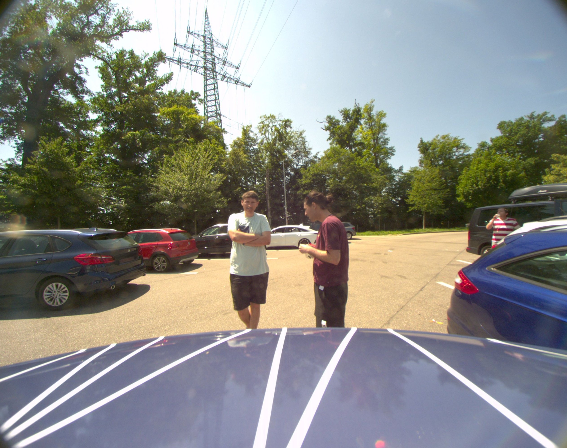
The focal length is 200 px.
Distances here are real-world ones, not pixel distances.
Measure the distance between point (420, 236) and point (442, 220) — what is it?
22.9 meters

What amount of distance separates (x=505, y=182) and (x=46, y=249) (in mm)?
35791

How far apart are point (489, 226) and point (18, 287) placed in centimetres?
1089

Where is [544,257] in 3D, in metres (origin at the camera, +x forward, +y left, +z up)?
(1.44, -1.87, -0.24)

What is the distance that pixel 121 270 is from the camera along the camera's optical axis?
466 cm

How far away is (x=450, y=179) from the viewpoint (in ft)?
115

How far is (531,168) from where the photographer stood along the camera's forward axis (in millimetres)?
43327

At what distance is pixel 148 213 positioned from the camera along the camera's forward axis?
67.0ft

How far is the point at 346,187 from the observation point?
27.3 m

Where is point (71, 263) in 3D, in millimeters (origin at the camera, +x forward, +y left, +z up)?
(3937, 4038, -748)

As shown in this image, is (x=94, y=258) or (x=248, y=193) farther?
(x=248, y=193)

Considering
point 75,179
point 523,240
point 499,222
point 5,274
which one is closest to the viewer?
point 523,240

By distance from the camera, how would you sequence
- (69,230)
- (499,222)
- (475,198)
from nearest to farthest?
(499,222) < (69,230) < (475,198)

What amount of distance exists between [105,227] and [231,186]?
42.8 feet

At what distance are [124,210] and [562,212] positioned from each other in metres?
25.5

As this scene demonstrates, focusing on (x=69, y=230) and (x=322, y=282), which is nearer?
(x=322, y=282)

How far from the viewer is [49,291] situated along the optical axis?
151 inches

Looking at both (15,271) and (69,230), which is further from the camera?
(69,230)

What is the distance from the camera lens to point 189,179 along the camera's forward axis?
1745 cm

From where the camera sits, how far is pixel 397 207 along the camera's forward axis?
114 feet

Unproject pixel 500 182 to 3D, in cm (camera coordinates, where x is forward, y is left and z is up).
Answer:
(2319, -2486, 476)

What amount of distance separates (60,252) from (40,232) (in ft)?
63.8

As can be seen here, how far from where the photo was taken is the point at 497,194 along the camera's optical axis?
2357 cm
